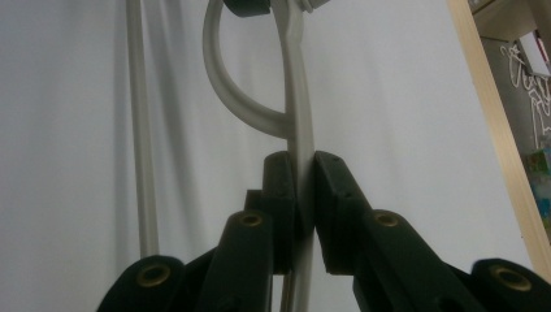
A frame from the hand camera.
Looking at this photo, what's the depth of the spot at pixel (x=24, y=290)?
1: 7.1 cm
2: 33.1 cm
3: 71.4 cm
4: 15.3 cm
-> 4
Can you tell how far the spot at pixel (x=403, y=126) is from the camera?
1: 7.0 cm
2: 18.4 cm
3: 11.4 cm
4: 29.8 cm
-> 4
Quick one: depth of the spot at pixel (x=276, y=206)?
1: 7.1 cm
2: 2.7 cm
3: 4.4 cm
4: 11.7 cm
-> 1
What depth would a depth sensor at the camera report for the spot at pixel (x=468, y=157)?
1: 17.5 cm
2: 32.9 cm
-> 2
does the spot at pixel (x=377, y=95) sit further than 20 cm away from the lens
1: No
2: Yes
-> 2
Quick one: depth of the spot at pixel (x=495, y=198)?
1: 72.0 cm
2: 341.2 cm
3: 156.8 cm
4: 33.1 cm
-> 4
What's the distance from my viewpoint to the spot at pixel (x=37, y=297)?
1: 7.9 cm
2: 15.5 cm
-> 2
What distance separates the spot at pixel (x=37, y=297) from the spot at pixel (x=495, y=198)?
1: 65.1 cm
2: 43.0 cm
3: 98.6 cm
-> 2
